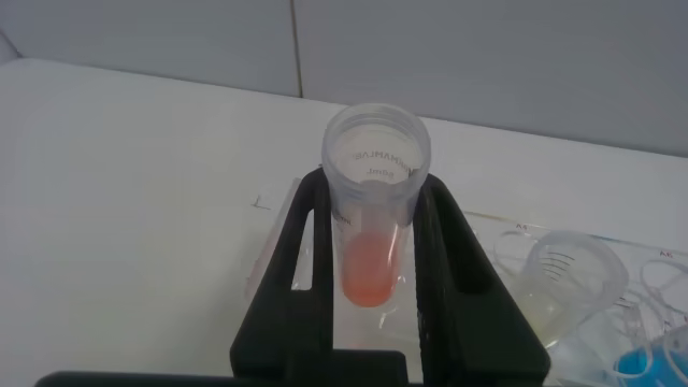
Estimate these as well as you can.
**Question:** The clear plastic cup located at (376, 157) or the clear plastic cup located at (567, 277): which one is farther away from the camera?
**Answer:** The clear plastic cup located at (567, 277) is the farther one.

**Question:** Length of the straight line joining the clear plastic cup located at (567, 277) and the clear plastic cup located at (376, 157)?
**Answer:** That's roughly 21.0 cm.

